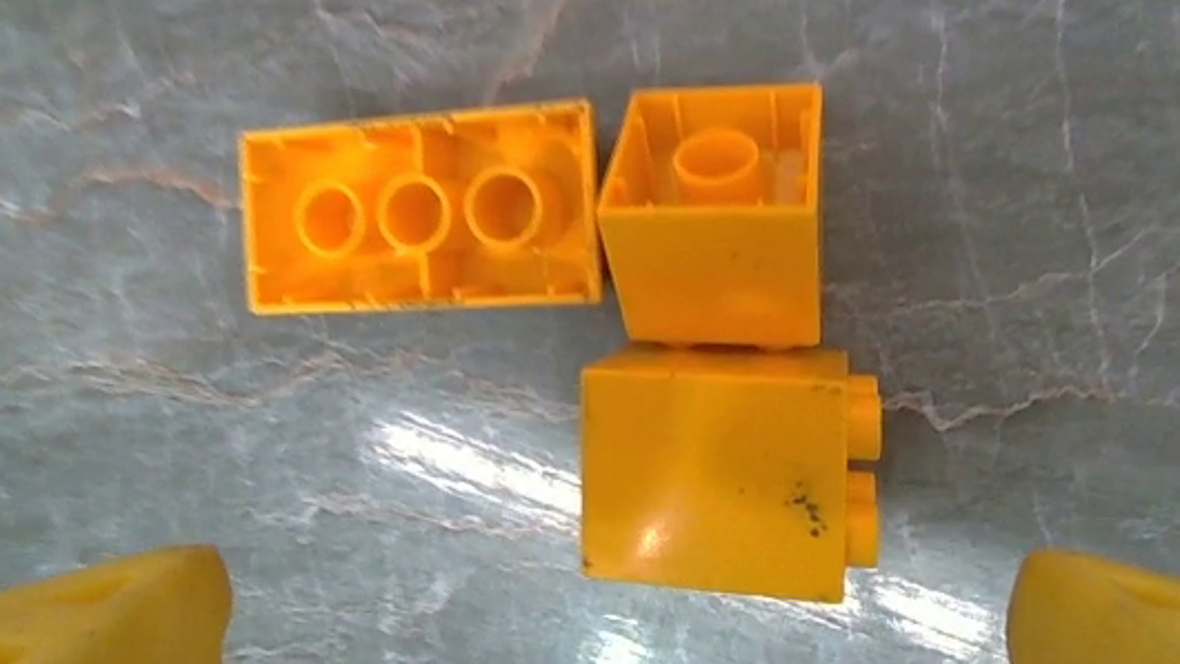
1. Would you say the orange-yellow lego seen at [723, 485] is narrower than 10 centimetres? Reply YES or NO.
YES
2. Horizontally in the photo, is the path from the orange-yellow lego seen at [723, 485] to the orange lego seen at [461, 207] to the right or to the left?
left
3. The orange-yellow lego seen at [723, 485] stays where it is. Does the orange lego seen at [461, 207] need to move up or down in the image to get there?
down
